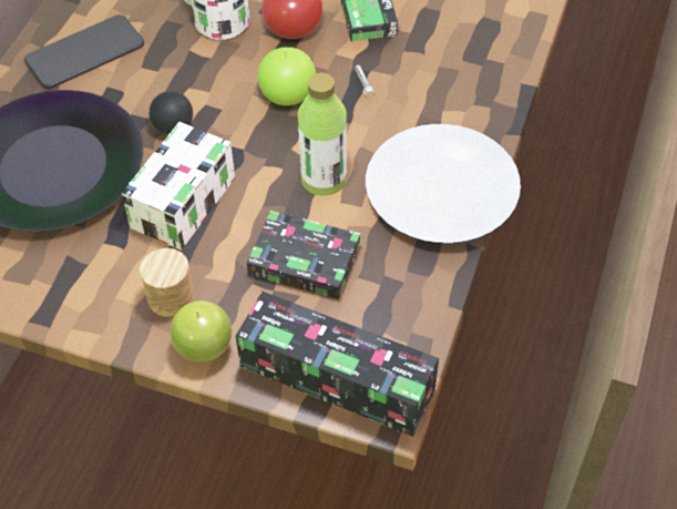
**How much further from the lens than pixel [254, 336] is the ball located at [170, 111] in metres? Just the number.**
0.22

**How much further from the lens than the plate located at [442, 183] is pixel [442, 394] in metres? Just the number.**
0.72

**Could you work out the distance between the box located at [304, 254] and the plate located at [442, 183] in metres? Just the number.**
0.21

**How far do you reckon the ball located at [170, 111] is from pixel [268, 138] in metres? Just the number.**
0.13

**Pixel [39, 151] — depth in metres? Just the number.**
1.45

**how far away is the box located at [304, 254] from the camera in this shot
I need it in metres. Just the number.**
1.32

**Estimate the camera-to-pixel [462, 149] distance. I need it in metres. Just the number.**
1.44

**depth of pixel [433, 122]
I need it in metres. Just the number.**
1.48

